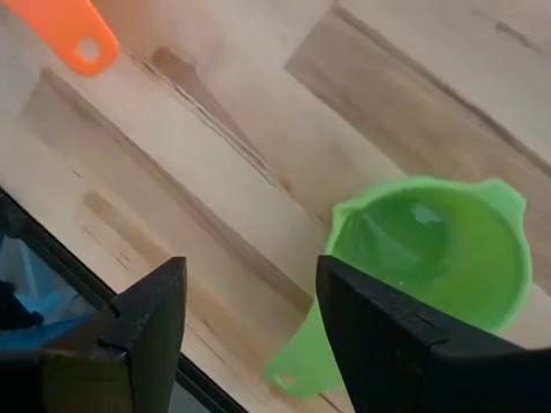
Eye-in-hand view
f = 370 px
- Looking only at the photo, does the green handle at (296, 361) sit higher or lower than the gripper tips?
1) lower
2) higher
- 1
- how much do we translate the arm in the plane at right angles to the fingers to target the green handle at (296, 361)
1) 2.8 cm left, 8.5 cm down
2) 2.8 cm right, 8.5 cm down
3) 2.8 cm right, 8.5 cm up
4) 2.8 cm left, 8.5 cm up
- 2
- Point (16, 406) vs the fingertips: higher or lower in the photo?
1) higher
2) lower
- 2
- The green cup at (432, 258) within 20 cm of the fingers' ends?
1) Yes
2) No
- 1
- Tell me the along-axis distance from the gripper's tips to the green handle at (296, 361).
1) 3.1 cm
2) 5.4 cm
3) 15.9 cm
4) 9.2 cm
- 2
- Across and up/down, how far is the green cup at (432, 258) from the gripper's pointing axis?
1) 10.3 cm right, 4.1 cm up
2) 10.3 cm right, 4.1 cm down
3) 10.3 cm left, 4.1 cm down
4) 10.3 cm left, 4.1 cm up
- 2
